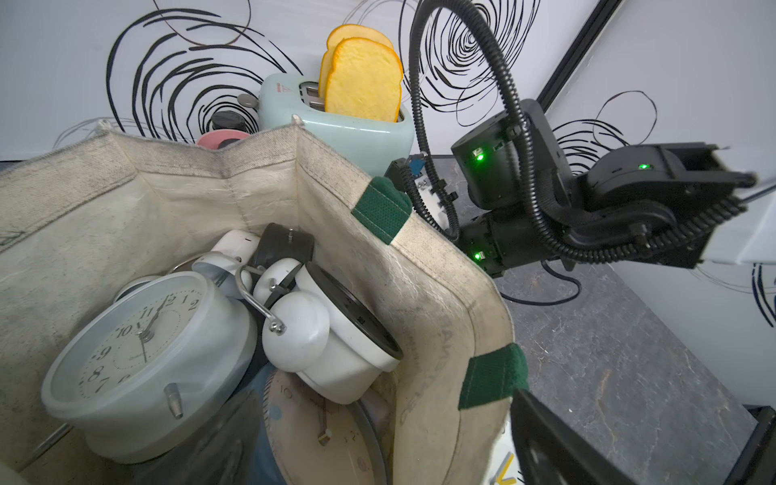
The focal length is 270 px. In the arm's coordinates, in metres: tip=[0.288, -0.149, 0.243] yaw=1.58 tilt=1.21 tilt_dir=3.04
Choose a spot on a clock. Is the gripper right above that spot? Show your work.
Clock: pixel (146, 372)
Where the gripper would land: (315, 464)
Offset right in the image ≈ -0.118 m
Offset up in the image ≈ 0.027 m
Image right, in the arm's axes = (cos(yaw), sin(yaw)) = (cos(1.58), sin(1.58)) = (-0.009, 1.000)
Image up, in the arm's axes = (-sin(yaw), cos(yaw)) = (-1.000, -0.009)
Move = offset right * image right + offset up * image up = -0.118 * (-0.009, 1.000) + 0.027 * (-1.000, -0.009) = (-0.026, -0.118) m
Goal = tip + move = (0.288, -0.149) + (-0.026, -0.118) = (0.262, -0.267) m
Distance to move = sqrt((-0.026)^2 + (-0.118)^2) = 0.121 m
Lined up (within 0.02 m)? 0.121 >= 0.02, so no
